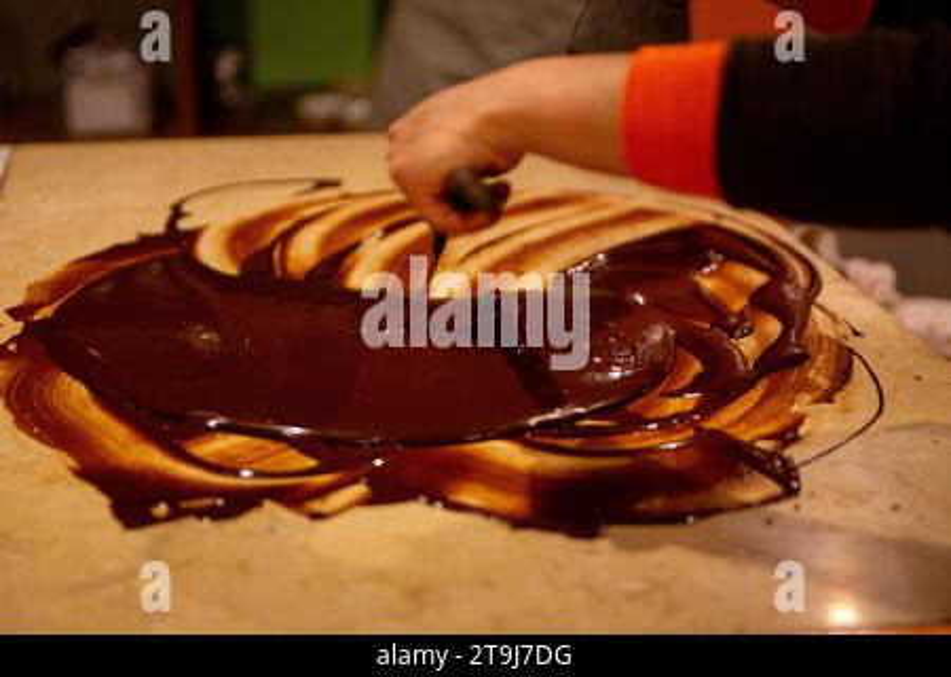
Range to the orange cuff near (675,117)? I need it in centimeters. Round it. 120 cm
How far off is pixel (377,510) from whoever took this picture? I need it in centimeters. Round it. 122 cm
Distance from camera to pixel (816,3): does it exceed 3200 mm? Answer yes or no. No
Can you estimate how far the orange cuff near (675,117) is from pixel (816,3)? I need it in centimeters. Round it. 42 cm
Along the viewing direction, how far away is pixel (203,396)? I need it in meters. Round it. 1.32 m
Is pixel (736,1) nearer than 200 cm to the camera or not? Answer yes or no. Yes
